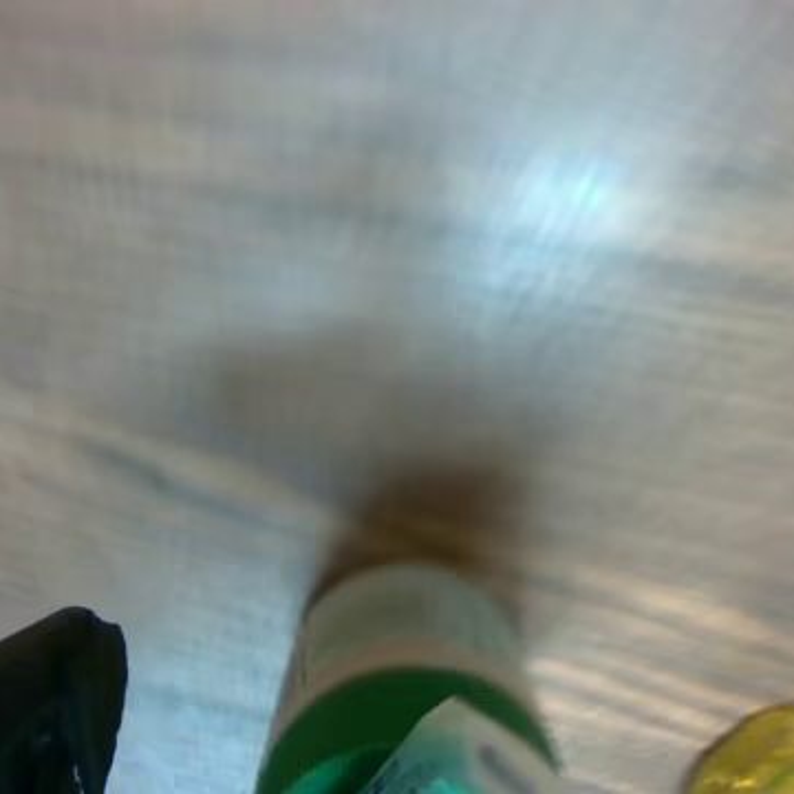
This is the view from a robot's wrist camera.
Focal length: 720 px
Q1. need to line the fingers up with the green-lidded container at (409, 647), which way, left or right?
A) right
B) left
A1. B

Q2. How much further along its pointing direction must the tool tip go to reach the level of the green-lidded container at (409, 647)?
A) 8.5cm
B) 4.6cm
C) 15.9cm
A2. B

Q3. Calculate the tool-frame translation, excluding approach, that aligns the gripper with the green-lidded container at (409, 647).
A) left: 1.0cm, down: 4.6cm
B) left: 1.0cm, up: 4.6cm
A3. A

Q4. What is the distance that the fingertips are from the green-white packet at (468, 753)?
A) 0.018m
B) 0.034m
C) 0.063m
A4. B

